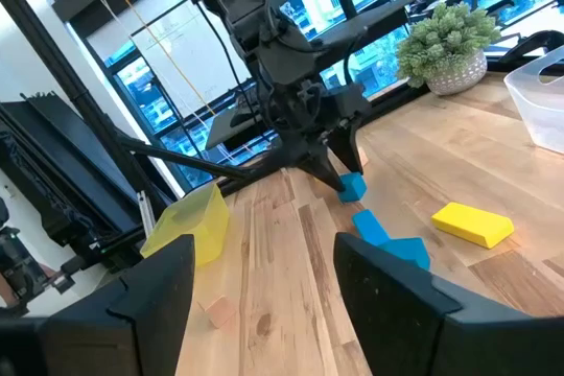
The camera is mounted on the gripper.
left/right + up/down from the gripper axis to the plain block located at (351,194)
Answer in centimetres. 14.9 centimetres right and 11.7 centimetres down.
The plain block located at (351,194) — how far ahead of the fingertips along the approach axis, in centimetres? 34.4 centimetres.
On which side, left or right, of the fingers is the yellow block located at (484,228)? Right.
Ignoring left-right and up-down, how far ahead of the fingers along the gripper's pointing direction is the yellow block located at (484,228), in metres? 0.171 metres.
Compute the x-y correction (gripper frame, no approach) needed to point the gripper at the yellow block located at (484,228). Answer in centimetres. 20.8 centimetres right and 8.1 centimetres down.
